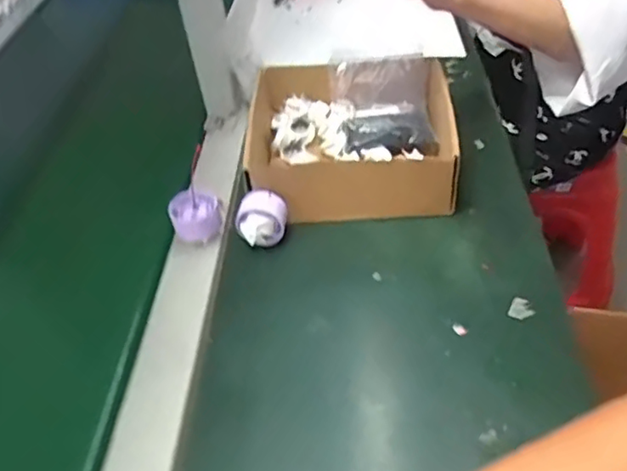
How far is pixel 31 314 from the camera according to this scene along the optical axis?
90.2 cm

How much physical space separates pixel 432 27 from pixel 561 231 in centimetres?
51.3

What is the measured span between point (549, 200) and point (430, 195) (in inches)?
23.83

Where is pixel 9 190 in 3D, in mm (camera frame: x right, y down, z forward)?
(-429, -63, 873)

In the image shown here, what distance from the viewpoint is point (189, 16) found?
2.239ft

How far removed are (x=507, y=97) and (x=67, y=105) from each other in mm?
664

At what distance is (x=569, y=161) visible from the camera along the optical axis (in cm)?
100.5

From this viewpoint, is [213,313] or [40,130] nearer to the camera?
[213,313]

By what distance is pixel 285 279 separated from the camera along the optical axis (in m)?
0.574

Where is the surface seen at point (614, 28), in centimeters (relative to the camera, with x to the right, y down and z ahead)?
(33.3, -22.9, 68.3)

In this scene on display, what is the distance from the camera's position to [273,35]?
907 mm

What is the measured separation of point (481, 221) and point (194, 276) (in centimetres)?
27.9

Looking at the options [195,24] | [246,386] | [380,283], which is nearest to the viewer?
[246,386]

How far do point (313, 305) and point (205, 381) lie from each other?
0.116 metres

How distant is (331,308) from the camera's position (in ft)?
1.800

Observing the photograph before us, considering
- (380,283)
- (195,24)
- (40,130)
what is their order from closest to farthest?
(380,283) → (195,24) → (40,130)

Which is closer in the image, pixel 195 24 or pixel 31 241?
pixel 195 24

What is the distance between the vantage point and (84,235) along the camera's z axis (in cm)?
91.5

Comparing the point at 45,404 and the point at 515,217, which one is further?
the point at 45,404

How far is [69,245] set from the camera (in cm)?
91.2

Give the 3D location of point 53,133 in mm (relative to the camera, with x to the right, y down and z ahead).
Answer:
(-365, -142, 867)

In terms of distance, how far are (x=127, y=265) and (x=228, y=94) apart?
1.130ft

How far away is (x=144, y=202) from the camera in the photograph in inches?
35.96
